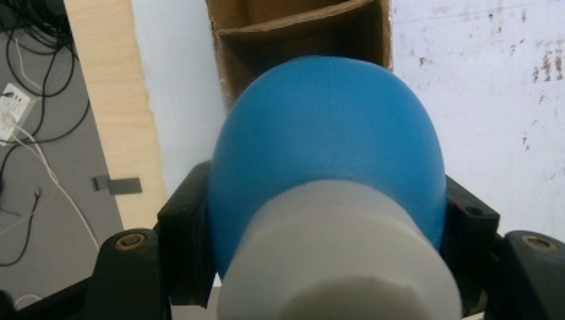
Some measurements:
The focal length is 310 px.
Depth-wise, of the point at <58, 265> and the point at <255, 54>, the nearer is the point at <255, 54>.
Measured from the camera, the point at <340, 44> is 32 cm away.
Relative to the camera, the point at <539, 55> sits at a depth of 32 cm.
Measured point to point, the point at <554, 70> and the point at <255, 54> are 31 cm apart.
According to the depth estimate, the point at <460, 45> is 32 cm from the camera.
